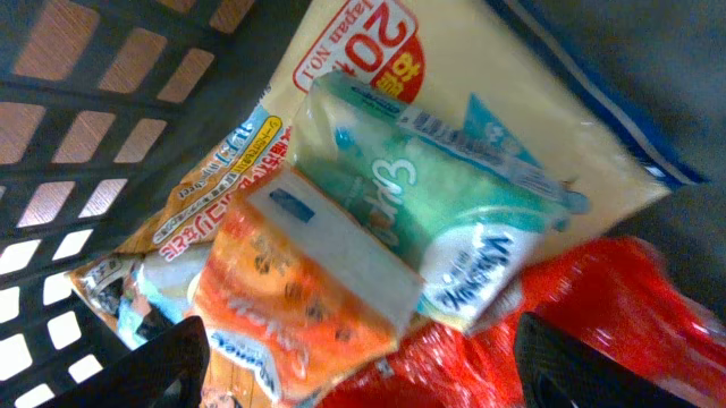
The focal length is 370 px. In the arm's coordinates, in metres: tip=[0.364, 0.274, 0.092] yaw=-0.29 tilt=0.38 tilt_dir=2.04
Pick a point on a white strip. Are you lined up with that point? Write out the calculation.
White strip: pixel (338, 252)
Going straight down, the gripper lands at: (360, 334)
Offset right in the image ≈ -0.006 m
Offset up in the image ≈ 0.022 m
Image right, in the arm's axes = (cos(yaw), sin(yaw)) = (cos(-0.29), sin(-0.29)) = (0.958, -0.286)
Image up, in the arm's axes = (-sin(yaw), cos(yaw)) = (0.286, 0.958)
Move = offset right × image right + offset up × image up = -0.006 × (0.958, -0.286) + 0.022 × (0.286, 0.958) = (0.001, 0.023) m
New position = tip + move = (0.364, 0.274) + (0.001, 0.023) = (0.365, 0.297) m
Length of the move = √(0.001² + 0.023²) = 0.023 m
Lined up (within 0.02 m)? 0.023 ≥ 0.02, so no
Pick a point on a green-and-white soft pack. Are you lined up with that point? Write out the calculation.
Green-and-white soft pack: pixel (455, 204)
Going straight down, the gripper lands at: (360, 334)
Offset right in the image ≈ 0.021 m
Offset up in the image ≈ 0.033 m
Image right, in the arm's axes = (cos(yaw), sin(yaw)) = (cos(-0.29), sin(-0.29)) = (0.958, -0.286)
Image up, in the arm's axes = (-sin(yaw), cos(yaw)) = (0.286, 0.958)
Move = offset right × image right + offset up × image up = 0.021 × (0.958, -0.286) + 0.033 × (0.286, 0.958) = (0.030, 0.026) m
New position = tip + move = (0.364, 0.274) + (0.030, 0.026) = (0.394, 0.300) m
Length of the move = √(0.030² + 0.026²) = 0.040 m
Lined up (within 0.02 m)? 0.040 ≥ 0.02, so no
